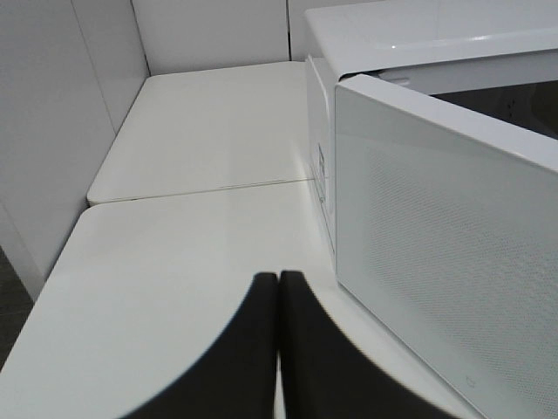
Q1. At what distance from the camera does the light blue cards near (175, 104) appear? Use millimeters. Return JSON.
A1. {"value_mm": null}

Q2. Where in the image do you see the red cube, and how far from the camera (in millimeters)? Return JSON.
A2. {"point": null, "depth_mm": null}

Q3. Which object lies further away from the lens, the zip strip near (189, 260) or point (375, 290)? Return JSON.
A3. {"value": null}

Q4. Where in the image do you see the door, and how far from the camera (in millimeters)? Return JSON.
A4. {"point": [445, 263], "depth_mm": 328}

